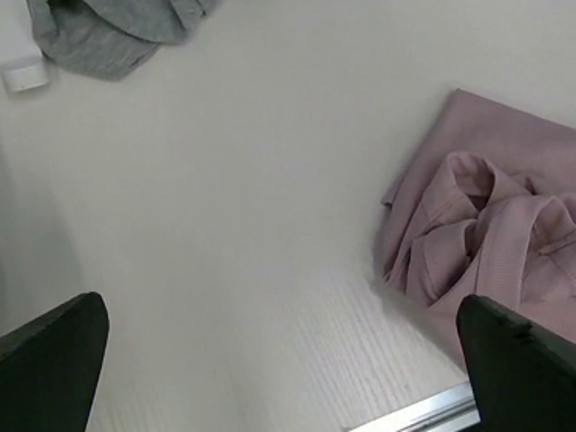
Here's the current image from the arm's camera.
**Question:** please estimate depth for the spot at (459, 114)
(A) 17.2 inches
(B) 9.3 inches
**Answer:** A

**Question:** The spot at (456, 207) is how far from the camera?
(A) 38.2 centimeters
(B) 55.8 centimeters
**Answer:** A

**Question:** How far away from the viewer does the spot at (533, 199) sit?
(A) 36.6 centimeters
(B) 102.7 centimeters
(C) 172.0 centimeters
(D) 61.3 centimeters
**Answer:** A

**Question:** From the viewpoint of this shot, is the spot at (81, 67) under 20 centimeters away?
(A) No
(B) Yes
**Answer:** A

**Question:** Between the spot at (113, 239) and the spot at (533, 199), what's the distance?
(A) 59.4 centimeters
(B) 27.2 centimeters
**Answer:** B

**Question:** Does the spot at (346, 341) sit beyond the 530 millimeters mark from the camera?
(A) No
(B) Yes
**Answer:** A

